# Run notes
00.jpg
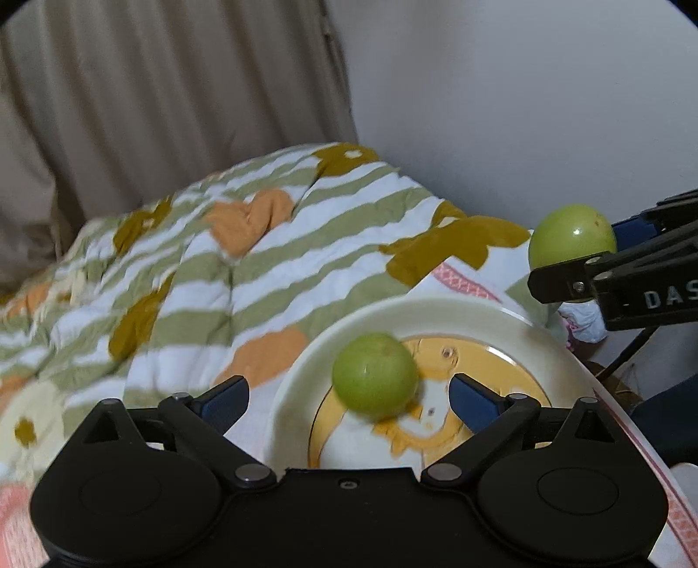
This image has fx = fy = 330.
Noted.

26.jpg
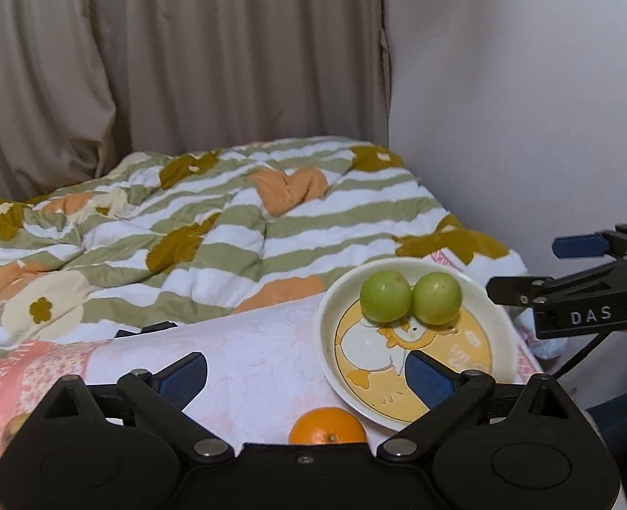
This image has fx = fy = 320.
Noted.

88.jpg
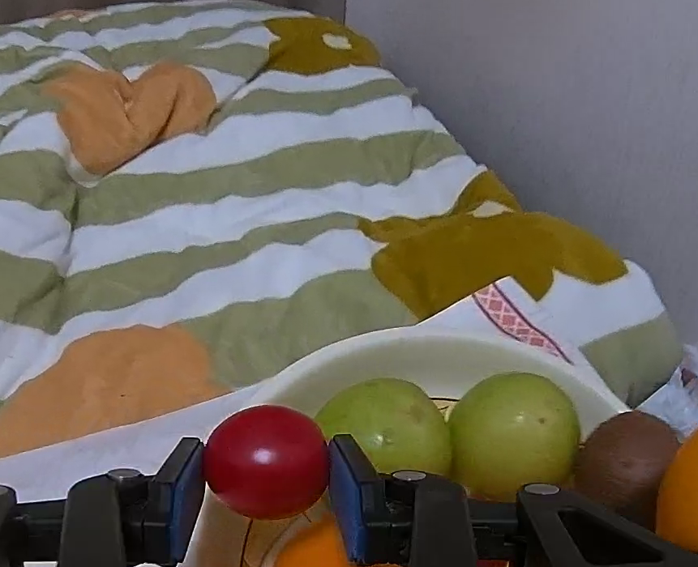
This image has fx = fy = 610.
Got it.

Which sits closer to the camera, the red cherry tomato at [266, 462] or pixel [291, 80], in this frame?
The red cherry tomato at [266, 462]
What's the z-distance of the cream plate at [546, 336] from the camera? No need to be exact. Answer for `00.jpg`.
About 19 centimetres
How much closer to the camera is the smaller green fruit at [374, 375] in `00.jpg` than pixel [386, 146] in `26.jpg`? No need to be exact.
117 centimetres
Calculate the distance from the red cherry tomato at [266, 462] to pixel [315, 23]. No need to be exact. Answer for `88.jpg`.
About 99 centimetres
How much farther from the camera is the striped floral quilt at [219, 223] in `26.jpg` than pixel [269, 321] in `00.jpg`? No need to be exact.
20 centimetres
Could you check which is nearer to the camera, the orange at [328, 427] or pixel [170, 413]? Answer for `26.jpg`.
Pixel [170, 413]
